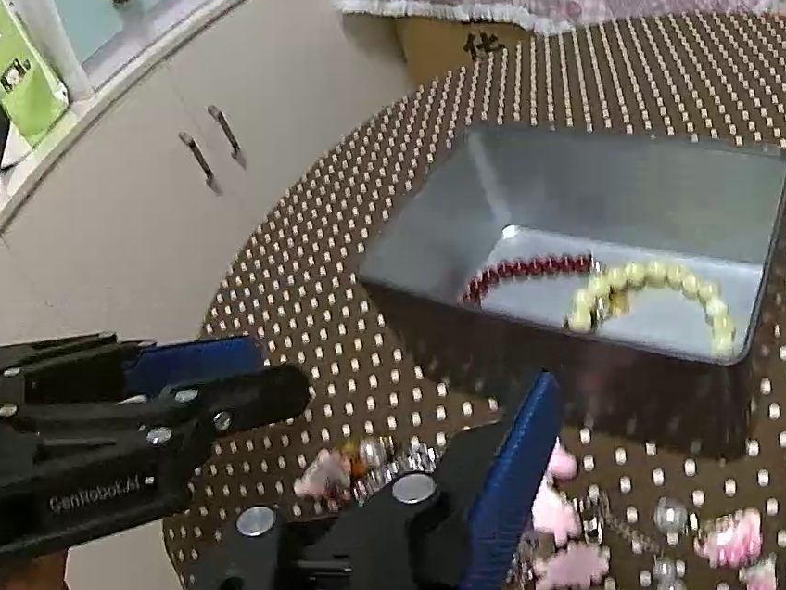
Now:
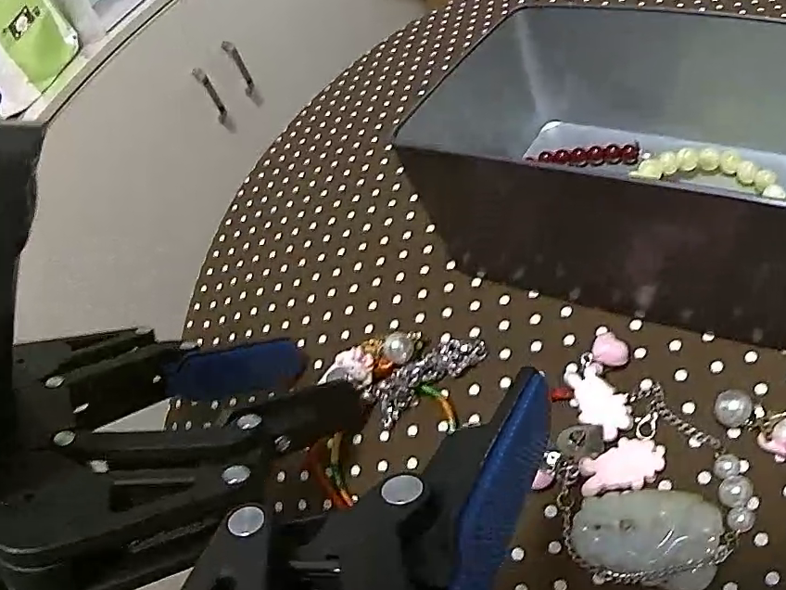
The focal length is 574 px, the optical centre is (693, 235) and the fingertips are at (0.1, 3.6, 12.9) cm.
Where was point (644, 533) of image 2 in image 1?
out of view
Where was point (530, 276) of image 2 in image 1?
[489, 387]
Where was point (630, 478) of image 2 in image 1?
[578, 578]
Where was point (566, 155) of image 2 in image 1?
[523, 267]
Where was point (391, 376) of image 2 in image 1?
[366, 478]
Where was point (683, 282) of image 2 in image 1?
[627, 398]
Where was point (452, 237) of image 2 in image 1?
[418, 347]
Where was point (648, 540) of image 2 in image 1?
out of view
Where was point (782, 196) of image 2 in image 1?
[718, 319]
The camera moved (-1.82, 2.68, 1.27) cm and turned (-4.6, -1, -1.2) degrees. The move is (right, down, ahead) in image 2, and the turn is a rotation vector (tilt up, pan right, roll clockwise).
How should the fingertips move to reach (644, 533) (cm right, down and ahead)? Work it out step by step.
Match in image 1: out of view, so can't triangulate
Estimated depth ≈ 14.2 cm
Right of the camera ≈ -1.3 cm
Down from the camera ≈ 8.2 cm
From the fingertips = (right, down, depth) − fingertips = (-1.3, 8.2, 14.2) − (0.1, 3.6, 12.9) = (-1.4, 4.6, 1.3) cm
Would closing now pinch that exact spot? no
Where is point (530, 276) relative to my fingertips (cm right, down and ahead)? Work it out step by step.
Match in image 1: (489, 387)
Lens distortion: too large to triangulate
Estimated depth ≈ 20.0 cm
Right of the camera = (x − centre x) × depth ÷ focal length = (530 − 693) × 20.0 ÷ 574 = -5.7 cm
Down from the camera = (y − centre y) × depth ÷ focal length = (276 − 235) × 20.0 ÷ 574 = 1.4 cm
From the fingertips = (right, down, depth) − fingertips = (-5.7, 1.4, 20.0) − (0.1, 3.6, 12.9) = (-5.8, -2.2, 7.1) cm
Would closing now pinch that exact spot? no
